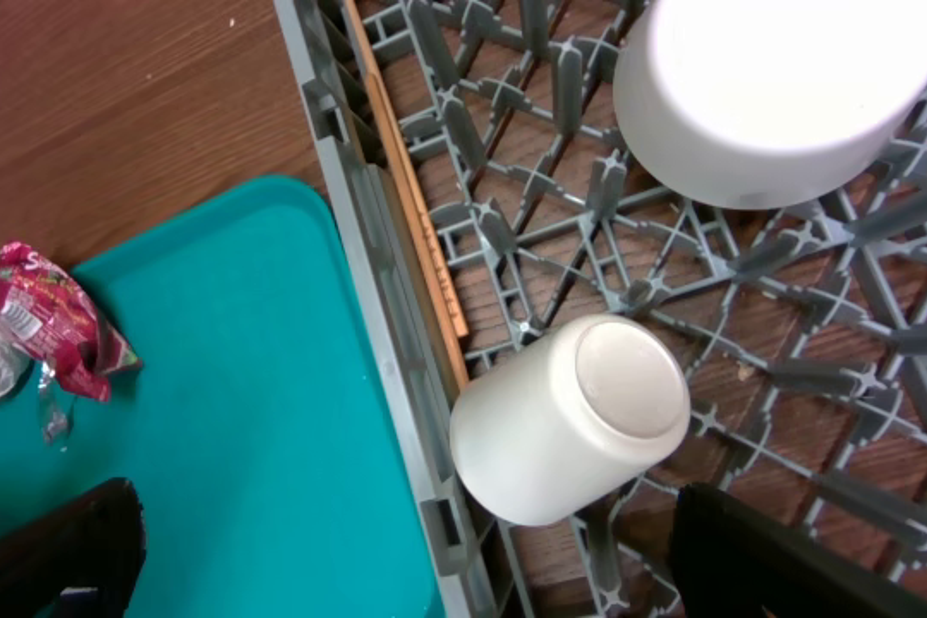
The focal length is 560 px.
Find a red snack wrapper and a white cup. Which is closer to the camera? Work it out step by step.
Red snack wrapper: at (50, 318), depth ≈ 37.7 cm
White cup: at (574, 421), depth ≈ 19.0 cm
Comparison: 19.0 < 37.7
Closer to the camera: white cup
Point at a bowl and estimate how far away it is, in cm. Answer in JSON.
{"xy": [761, 95], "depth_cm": 20.5}
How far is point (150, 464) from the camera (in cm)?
37.4
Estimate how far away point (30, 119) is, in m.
0.440
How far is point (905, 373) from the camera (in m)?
0.252
